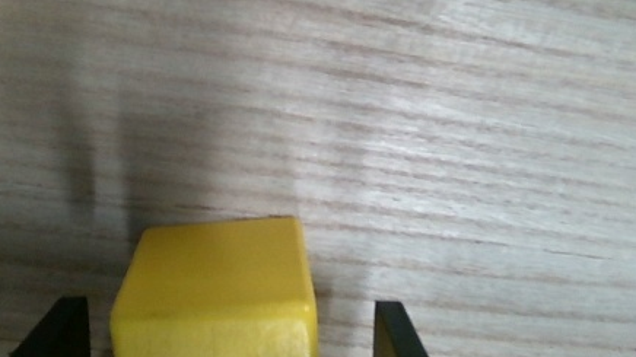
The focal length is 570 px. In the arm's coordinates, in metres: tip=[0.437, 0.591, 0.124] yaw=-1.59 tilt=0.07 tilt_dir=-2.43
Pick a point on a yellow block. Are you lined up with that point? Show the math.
Yellow block: at (213, 316)
Going straight down, the gripper lands at: (236, 321)
Offset right in the image: about -0.004 m
Offset up in the image: about 0.018 m
Image right, in the arm's axes = (cos(yaw), sin(yaw)) = (cos(-1.59), sin(-1.59)) = (-0.019, -1.000)
Image up, in the arm's axes = (-sin(yaw), cos(yaw)) = (1.000, -0.019)
Move = offset right * image right + offset up * image up = -0.004 * (-0.019, -1.000) + 0.018 * (1.000, -0.019) = (0.018, 0.004) m
New position = tip + move = (0.437, 0.591) + (0.018, 0.004) = (0.455, 0.595) m
Distance to move = sqrt(0.018^2 + 0.004^2) = 0.018 m
Lined up (within 0.02 m)? 0.018 < 0.02, so yes
